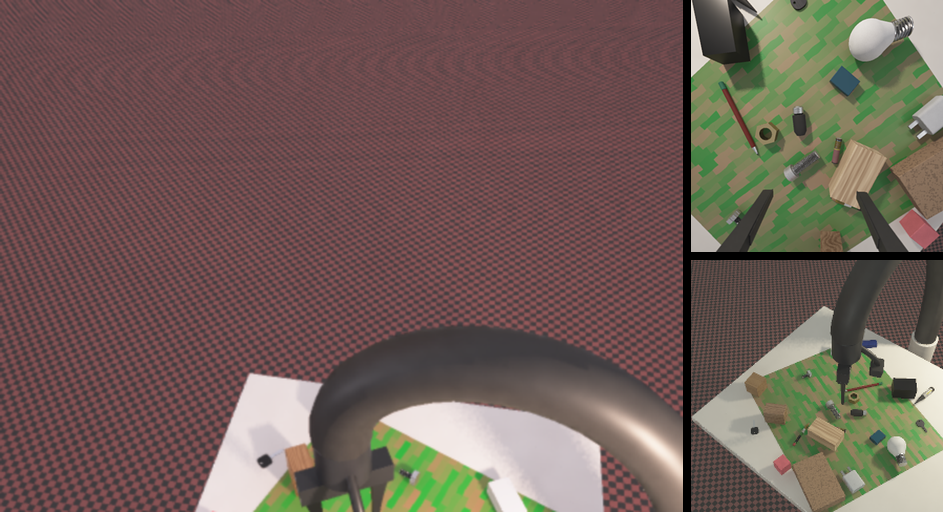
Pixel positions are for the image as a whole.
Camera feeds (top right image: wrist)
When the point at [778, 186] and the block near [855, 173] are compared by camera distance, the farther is the point at [778, 186].
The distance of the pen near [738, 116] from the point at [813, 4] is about 211 mm.
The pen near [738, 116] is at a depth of 240 mm.
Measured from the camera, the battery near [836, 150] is 245 mm away.
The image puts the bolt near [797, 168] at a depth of 239 mm.
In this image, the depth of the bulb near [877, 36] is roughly 183 mm.
